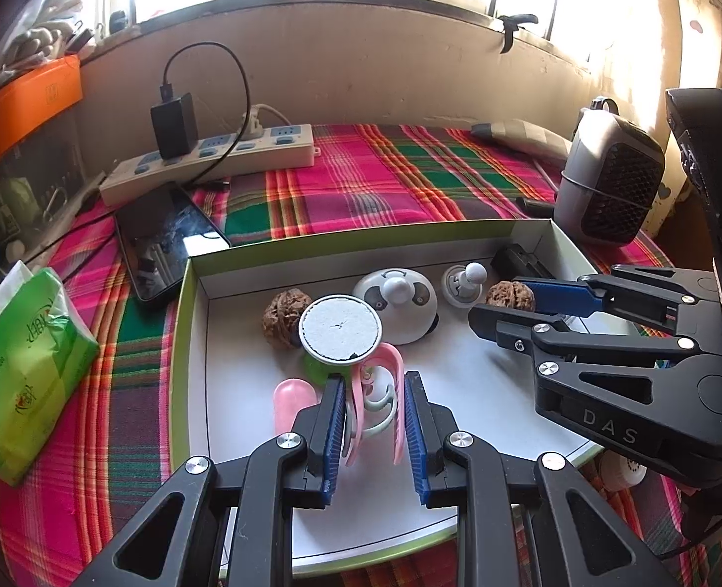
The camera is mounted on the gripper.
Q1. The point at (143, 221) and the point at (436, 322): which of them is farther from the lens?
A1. The point at (143, 221)

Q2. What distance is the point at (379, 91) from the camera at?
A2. 39.4 cm

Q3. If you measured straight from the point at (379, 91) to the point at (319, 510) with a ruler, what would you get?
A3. 49.7 cm

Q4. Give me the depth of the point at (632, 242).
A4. 26.6 cm

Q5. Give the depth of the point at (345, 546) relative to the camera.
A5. 9.0 cm

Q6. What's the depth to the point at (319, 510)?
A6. 10.0 cm

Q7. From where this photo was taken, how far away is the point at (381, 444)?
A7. 12.1 cm

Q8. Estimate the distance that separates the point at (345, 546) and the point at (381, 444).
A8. 4.9 cm

